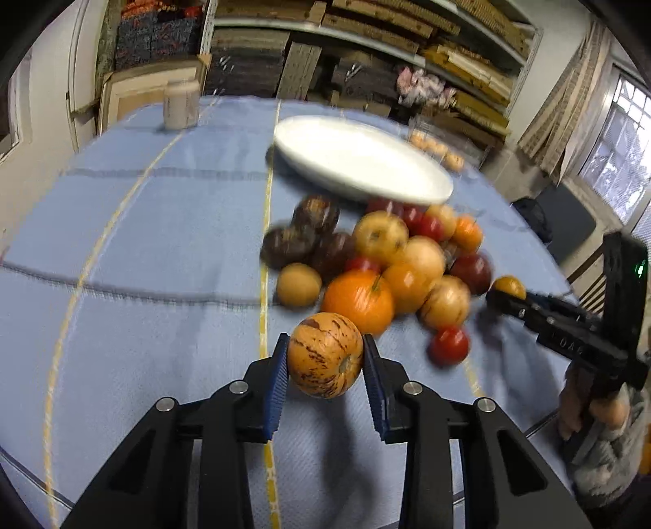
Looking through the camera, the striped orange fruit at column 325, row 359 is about 9.2 centimeters away.
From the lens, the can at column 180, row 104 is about 27.5 centimeters away.
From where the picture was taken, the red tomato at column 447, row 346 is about 15.3 centimeters away.
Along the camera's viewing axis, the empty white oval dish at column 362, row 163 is 34.1 centimeters out.
